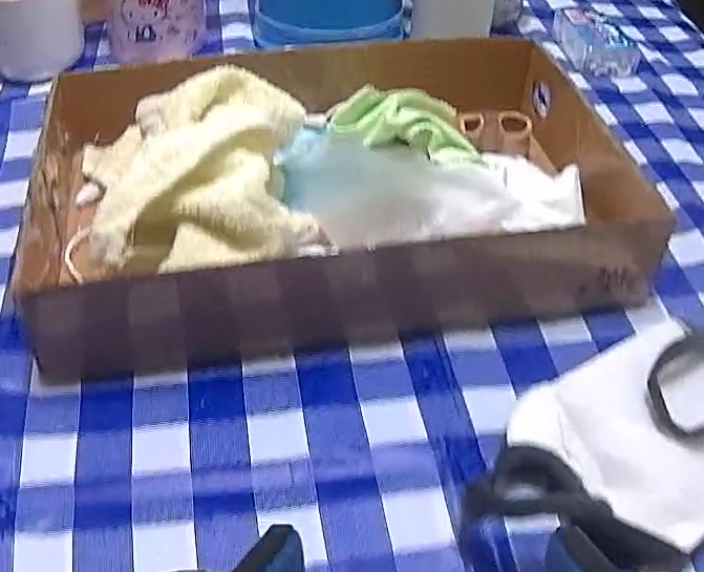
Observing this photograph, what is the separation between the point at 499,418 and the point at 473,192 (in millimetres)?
138

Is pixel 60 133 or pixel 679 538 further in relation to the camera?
pixel 60 133

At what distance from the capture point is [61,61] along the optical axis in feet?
1.991

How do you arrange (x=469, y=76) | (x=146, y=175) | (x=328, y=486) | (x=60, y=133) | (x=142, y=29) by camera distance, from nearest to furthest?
(x=328, y=486) → (x=146, y=175) → (x=60, y=133) → (x=469, y=76) → (x=142, y=29)

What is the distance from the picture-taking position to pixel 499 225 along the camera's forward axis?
0.446m

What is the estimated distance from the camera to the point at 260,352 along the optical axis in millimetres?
397

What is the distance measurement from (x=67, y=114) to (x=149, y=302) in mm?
212

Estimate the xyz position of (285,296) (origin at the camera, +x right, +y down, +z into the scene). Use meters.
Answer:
(-0.032, 0.005, 0.372)

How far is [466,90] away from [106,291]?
322 mm

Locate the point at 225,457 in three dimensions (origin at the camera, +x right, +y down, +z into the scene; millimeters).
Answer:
(-60, 78, 353)

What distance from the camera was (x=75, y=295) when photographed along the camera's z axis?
1.124ft

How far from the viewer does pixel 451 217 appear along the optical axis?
0.437 metres

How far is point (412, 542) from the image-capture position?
323 millimetres

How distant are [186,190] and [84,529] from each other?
167 mm

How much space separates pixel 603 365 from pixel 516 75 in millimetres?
257

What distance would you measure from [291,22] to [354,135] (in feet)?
0.684

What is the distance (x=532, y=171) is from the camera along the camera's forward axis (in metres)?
0.506

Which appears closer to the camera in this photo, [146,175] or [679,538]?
[679,538]

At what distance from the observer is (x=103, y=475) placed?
0.342 m

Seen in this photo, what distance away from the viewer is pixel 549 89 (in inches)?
20.71

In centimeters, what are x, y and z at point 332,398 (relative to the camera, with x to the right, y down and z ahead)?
(-1.0, 5.4, 37.9)

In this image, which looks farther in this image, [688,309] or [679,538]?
[688,309]

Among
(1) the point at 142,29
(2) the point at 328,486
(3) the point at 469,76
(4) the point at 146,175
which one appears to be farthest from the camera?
(1) the point at 142,29
